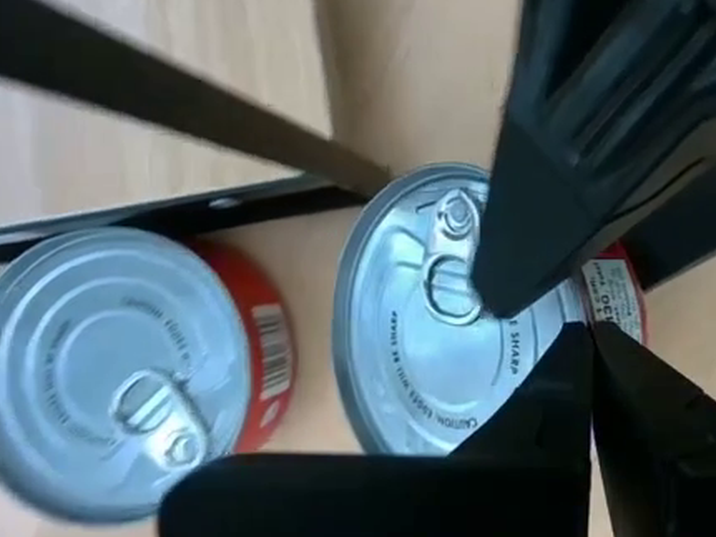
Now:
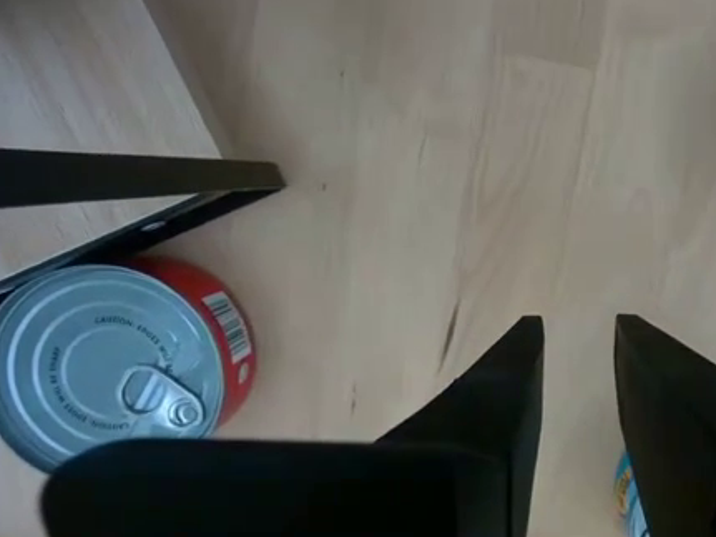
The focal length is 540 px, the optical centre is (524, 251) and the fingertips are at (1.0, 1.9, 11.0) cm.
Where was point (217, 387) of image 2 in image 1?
[233, 423]
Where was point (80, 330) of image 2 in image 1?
[101, 307]
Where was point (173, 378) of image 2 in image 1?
[187, 397]
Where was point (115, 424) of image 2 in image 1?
[97, 436]
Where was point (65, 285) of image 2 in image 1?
[105, 248]
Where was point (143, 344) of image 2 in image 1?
[165, 345]
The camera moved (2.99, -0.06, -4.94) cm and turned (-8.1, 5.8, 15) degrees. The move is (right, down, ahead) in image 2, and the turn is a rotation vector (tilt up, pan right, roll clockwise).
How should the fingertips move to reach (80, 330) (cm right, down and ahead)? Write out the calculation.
In image 1: (101, 307)
Lens distortion: small
Without the rotation = (101, 307) rotated by (8.1, -5.8, -15) degrees = (37, 355)
Shift in x = 37 - 80 = -43 px
Pixels from centre = 37 - 524 = -487 px
Depth = (focal length * move right - pixels from centre * move ahead) / shift = (540 * 2.99 - (-487) * (-4.94)) / (-43) = (1614.6 - 2405.78) / (-43) = -791.18 / (-43) = 18.4 cm
Right of the camera: about -15.3 cm
Down from the camera: about 2.7 cm
From the fingertips = (right, down, depth) - fingertips = (-15.3, 2.7, 18.4) - (1.0, 1.9, 11.0) = (-16.3, 0.8, 7.4) cm
Between the fingers? no
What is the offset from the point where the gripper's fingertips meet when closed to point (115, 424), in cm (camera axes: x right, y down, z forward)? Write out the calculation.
In image 1: (97, 436)
Lens distortion: small
Without the rotation = (97, 436) rotated by (8.1, -5.8, -15) degrees = (84, 479)
Shift in y = 479 - 424 = 55 px
Pixels from centre = 479 - 251 = 228 px
Depth = (focal length * move down - pixels from centre * move ahead) / shift = (540 * (-0.06) - 228 * (-4.94)) / 55 = (-32.4 - (-1126.32)) / 55 = 1093.92 / 55 = 19.9 cm
Right of the camera: about -15.3 cm
Down from the camera: about 6.5 cm
From the fingertips = (right, down, depth) - fingertips = (-15.3, 6.5, 19.9) - (1.0, 1.9, 11.0) = (-16.3, 4.6, 8.9) cm
Between the fingers? no
